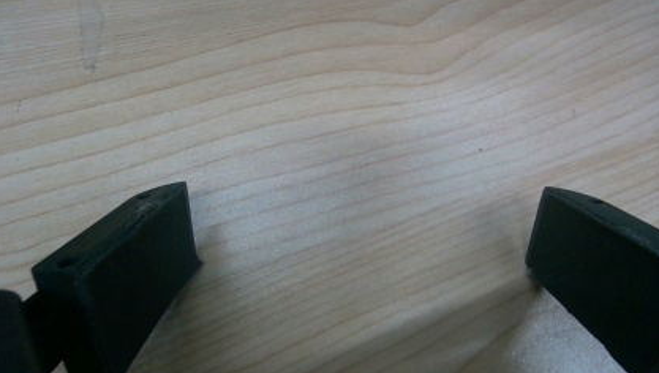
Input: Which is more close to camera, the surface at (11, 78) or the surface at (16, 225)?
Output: The surface at (16, 225).
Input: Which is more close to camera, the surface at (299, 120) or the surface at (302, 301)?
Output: The surface at (302, 301).
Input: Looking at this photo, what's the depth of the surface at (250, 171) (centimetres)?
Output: Approx. 10.9 cm.
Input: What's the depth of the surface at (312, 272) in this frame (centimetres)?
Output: Approx. 9.6 cm.
